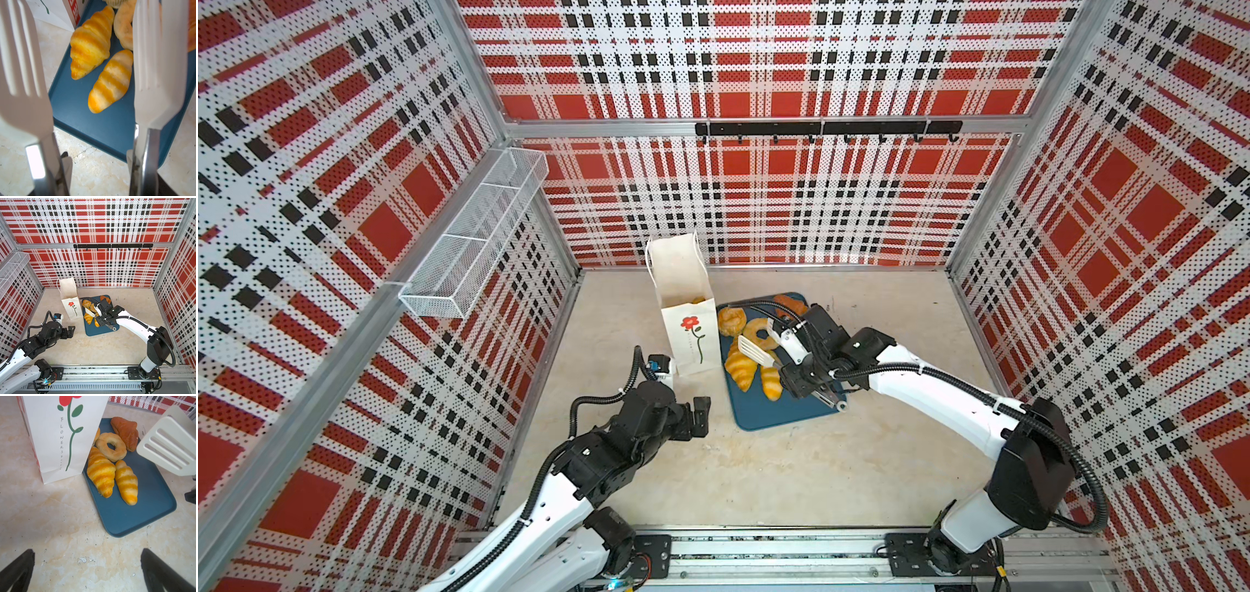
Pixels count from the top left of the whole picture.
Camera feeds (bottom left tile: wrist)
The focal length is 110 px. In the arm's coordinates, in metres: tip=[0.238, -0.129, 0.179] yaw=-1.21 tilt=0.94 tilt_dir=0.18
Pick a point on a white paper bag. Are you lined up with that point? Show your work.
White paper bag: pixel (61, 438)
Where the gripper would land if lowered straight down: (68, 552)
Offset right in the picture ≈ -0.035 m
Offset up in the picture ≈ 0.159 m
Picture right, in the arm's axes = (cos(yaw), sin(yaw)) = (cos(-1.21), sin(-1.21)) = (0.353, -0.936)
Picture up, in the arm's axes = (-sin(yaw), cos(yaw)) = (0.936, 0.353)
Move = offset right · picture right + offset up · picture up = -0.035 · (0.353, -0.936) + 0.159 · (0.936, 0.353) = (0.136, 0.089) m
New position = tip + move = (0.238, -0.129) + (0.136, 0.089) = (0.374, -0.040) m
Length of the move = √(0.136² + 0.089²) = 0.163 m
Lined up (within 0.02 m)? 0.163 ≥ 0.02, so no
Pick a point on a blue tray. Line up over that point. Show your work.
Blue tray: pixel (132, 517)
Where the gripper would land if lowered straight down: (68, 552)
Offset right in the picture ≈ 0.172 m
Offset up in the picture ≈ 0.079 m
Picture right, in the arm's axes = (cos(yaw), sin(yaw)) = (cos(-1.21), sin(-1.21)) = (0.353, -0.936)
Picture up, in the arm's axes = (-sin(yaw), cos(yaw)) = (0.936, 0.353)
Move = offset right · picture right + offset up · picture up = 0.172 · (0.353, -0.936) + 0.079 · (0.936, 0.353) = (0.135, -0.133) m
New position = tip + move = (0.238, -0.129) + (0.135, -0.133) = (0.373, -0.262) m
Length of the move = √(0.135² + (-0.133)²) = 0.190 m
Lined up before moving (within 0.02 m)? 0.190 ≥ 0.02, so no
